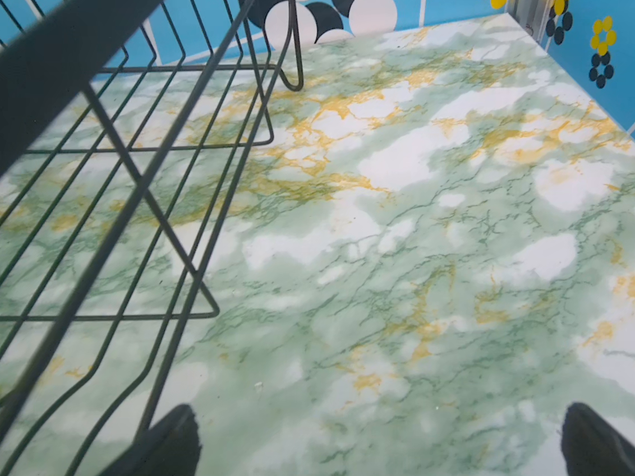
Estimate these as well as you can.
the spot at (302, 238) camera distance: 9.4 inches
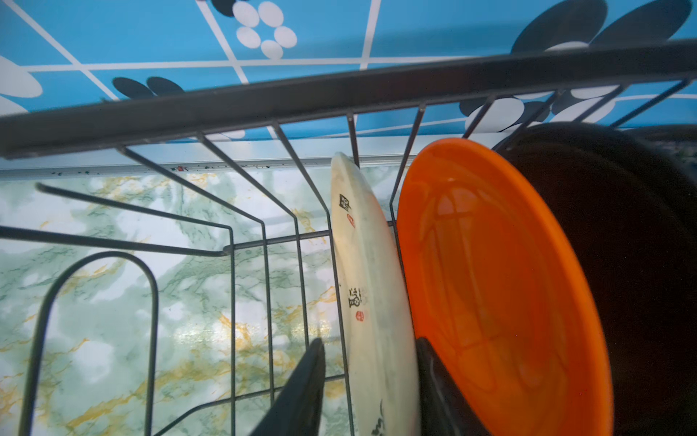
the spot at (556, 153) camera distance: 4.6 inches
